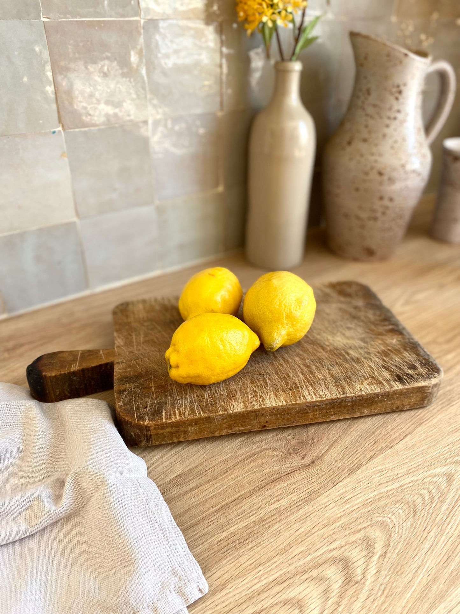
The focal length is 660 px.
To fit around the cutting board handle seen at (x=70, y=374), the fingers should spread 4.5 cm.
The true width of the white tile seen at (x=97, y=72) is 11.5 cm.
In reality, the yellow lemon seen at (x=209, y=349) is 6.1 cm wide.
At its longest, the cutting board handle seen at (x=70, y=374) measures roughly 8.2 cm.
From the look of it, the white tile seen at (x=97, y=72) is 70.2 cm from the camera.
